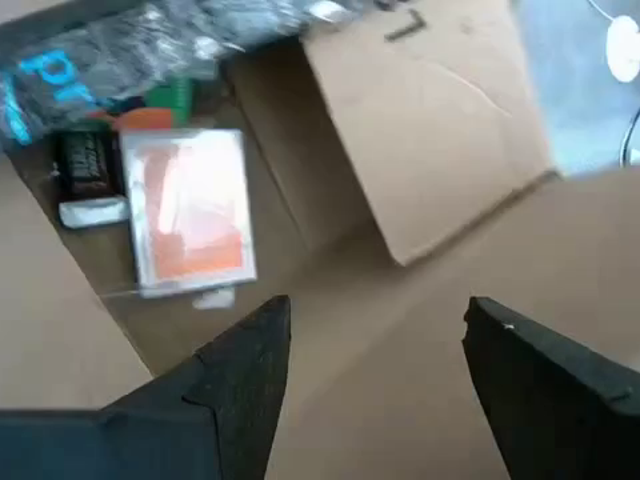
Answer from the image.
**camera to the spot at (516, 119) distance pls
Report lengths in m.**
0.258 m.

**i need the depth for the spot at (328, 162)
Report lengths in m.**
0.314 m.

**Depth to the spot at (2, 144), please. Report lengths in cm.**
14.6 cm.

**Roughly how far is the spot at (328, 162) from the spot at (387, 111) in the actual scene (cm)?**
9.1 cm.

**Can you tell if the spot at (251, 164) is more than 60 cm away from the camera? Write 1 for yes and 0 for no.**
0

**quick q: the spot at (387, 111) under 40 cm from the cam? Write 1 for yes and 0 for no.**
1

